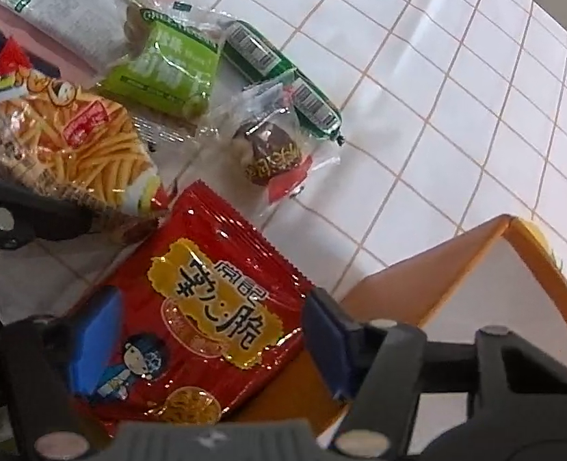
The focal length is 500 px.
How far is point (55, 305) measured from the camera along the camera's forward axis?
0.713 feet

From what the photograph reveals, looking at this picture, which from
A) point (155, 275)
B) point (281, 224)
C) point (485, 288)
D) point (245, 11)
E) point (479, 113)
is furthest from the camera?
point (479, 113)

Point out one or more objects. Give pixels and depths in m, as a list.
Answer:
- red snack bag [213, 319]: 0.215 m
- orange box [427, 283]: 0.168 m
- table [460, 57]: 0.336 m

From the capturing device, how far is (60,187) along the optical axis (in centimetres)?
16.2

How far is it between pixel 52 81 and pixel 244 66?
0.401 ft

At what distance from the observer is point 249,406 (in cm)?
20.3

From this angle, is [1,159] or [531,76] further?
[531,76]

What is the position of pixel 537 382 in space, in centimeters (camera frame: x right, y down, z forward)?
(4.5, 2.7, 7.9)

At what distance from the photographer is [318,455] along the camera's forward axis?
0.189 feet

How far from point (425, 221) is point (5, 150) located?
0.727ft

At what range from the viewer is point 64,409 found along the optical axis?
6.4cm

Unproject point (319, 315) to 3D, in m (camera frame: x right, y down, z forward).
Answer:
(0.009, 0.020, 0.121)

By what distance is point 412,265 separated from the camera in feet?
0.658

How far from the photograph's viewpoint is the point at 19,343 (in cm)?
8.0

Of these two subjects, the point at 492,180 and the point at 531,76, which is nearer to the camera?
the point at 492,180

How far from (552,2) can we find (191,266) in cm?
42.8

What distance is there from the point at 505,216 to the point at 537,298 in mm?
36

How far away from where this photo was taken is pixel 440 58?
0.330 metres
